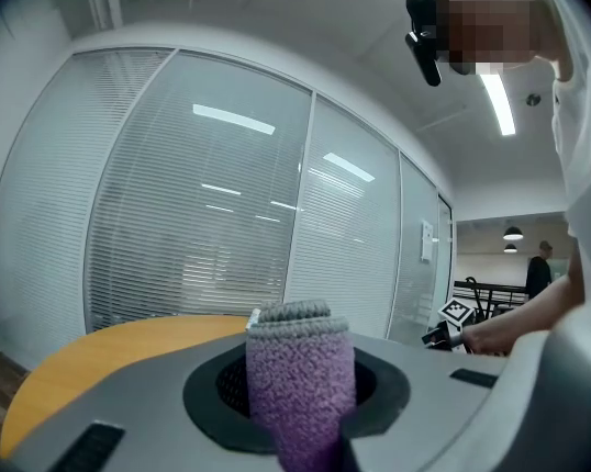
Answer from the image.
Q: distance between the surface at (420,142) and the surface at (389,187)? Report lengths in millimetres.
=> About 1399 millimetres.
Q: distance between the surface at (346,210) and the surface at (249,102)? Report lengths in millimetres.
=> About 965 millimetres.
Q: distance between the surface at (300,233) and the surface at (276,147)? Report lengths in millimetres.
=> About 541 millimetres.
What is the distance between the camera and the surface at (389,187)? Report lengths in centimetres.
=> About 140.5 centimetres.
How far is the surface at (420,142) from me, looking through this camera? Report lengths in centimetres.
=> About 191.3 centimetres.
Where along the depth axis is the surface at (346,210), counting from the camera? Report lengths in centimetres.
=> About 113.8 centimetres.
